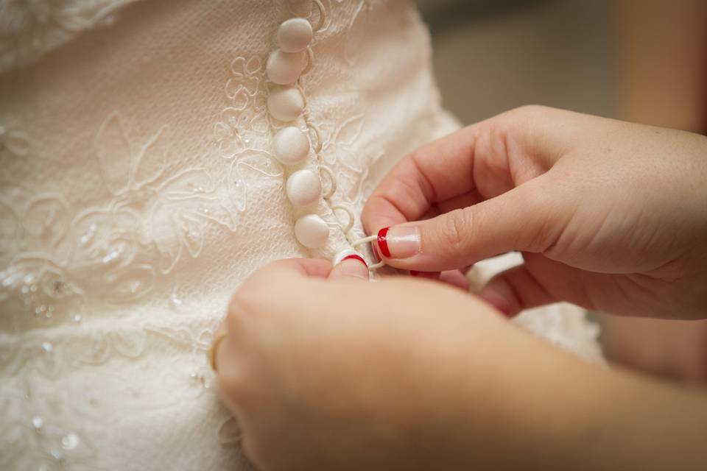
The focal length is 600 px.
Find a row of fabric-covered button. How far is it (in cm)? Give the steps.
Pixel: (292, 135)
Edge pixels: (283, 22), (308, 247)
Apparent span = √((308 - 283)² + (247 - 22)²) = 226 px
Physical span ≈ 7.4 cm
Distance = focal length × physical span / apparent span = 600 × 7.4 / 226 = 19.6 cm
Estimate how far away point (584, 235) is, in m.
0.198
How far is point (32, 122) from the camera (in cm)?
16.2
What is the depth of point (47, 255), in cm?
16.7
